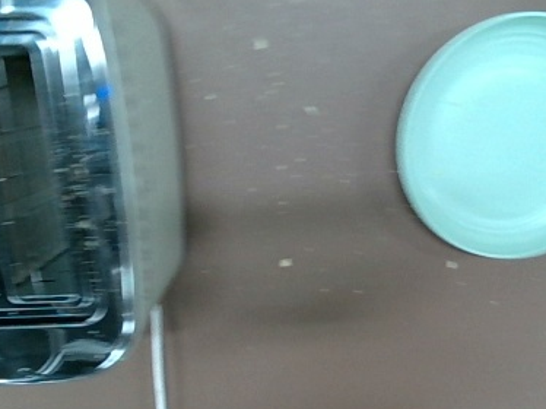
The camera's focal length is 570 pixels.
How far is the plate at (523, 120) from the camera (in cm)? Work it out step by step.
Actual size: about 19.9 cm
Opposite edges: (521, 13), (521, 257)
Apparent size = 257 - 13 = 244 px
Depth = focal length * actual size / apparent size = 570 * 19.9 / 244 = 46.5 cm
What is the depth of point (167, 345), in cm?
53.4
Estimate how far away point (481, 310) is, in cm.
53.4
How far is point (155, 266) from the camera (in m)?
0.377
